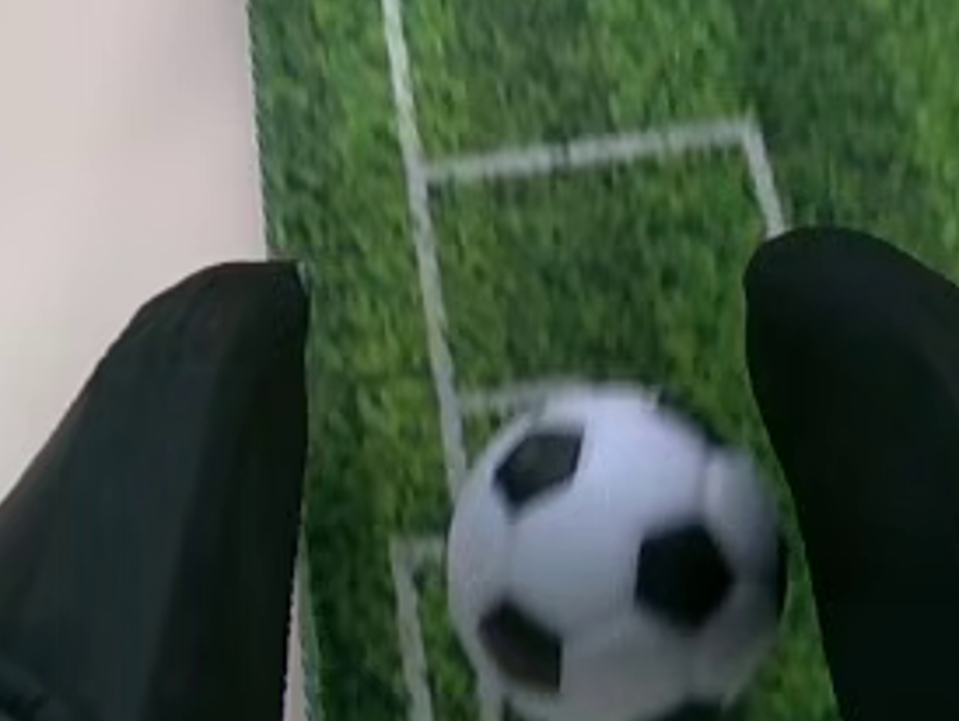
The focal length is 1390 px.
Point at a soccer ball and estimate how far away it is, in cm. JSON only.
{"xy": [610, 558], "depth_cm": 8.8}
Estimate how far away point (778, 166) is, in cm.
12.2
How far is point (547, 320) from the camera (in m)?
0.115
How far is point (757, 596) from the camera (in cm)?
9.1
